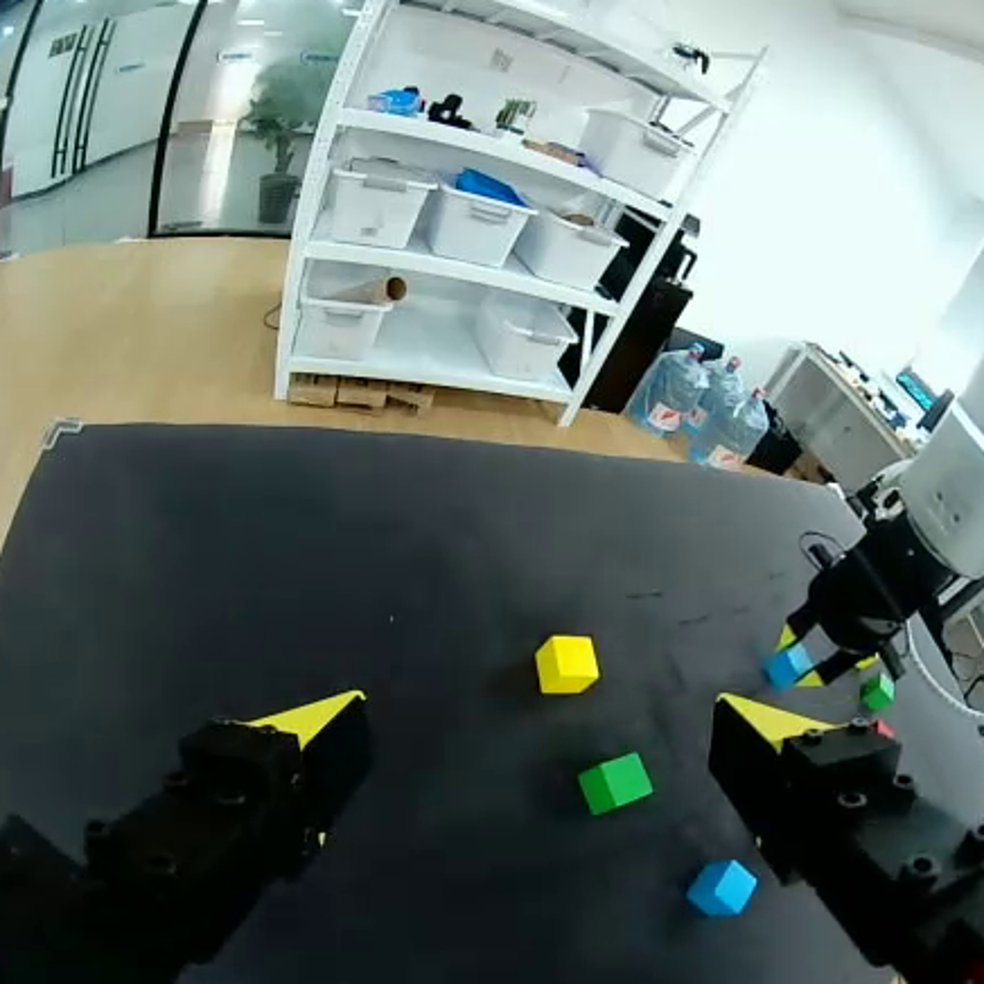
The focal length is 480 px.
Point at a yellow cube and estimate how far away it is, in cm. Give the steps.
Location: (569, 657)
Edge pixels: (537, 669), (597, 660)
Size in pixels = √((597 - 537)² + (669 - 660)²) = 61 px
Actual size ≈ 4.0 cm
Depth = focal length × actual size / size in pixels = 480 × 4.0 / 61 = 31.5 cm
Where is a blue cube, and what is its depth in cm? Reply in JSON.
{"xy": [721, 890], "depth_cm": 22.1}
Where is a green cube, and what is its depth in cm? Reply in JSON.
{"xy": [619, 782], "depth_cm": 25.4}
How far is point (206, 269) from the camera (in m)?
1.769
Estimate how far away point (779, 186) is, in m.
1.698
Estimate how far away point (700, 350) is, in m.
2.024
